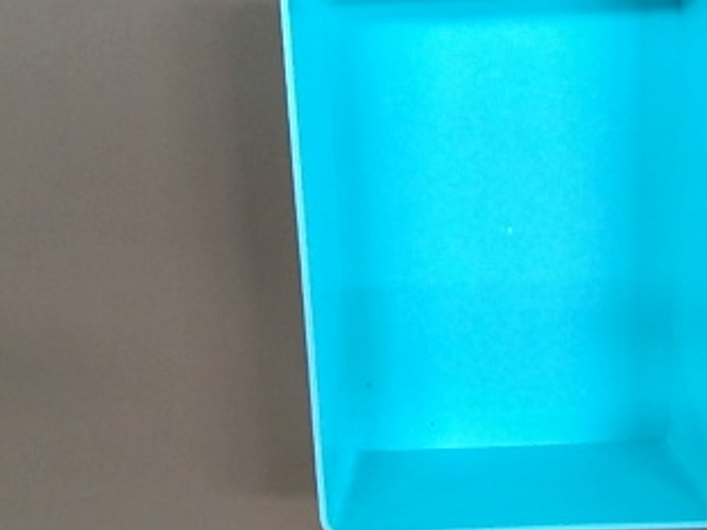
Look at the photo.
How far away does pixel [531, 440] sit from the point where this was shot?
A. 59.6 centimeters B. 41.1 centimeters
A
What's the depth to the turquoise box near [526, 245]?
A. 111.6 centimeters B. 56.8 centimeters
B
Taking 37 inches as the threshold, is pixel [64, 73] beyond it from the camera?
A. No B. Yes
A
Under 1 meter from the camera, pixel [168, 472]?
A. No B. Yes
B
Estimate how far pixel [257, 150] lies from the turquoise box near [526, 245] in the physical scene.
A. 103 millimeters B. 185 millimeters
B
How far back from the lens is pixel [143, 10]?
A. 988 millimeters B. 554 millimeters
B
